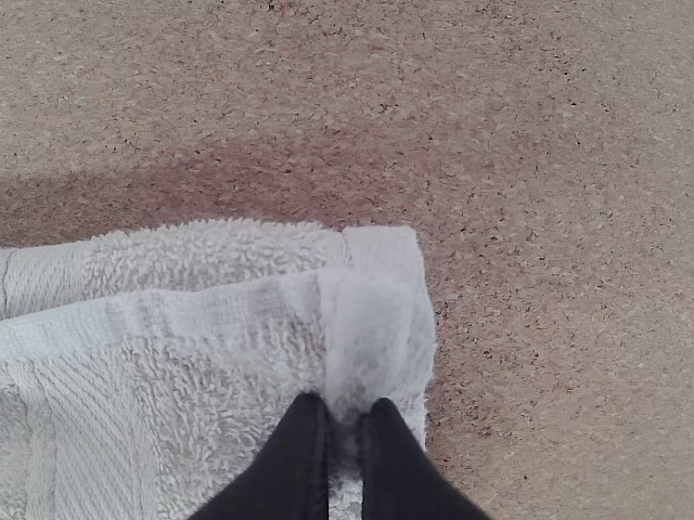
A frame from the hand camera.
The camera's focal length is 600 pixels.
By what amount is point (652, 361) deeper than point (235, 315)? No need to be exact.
around 41 millimeters
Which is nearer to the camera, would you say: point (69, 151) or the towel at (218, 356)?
the towel at (218, 356)
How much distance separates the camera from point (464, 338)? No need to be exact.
around 131 millimeters
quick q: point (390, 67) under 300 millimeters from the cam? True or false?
true
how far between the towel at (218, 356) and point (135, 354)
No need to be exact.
around 16 millimeters
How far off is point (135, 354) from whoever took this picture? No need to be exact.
around 99 millimeters
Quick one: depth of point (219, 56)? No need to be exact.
around 124 millimeters
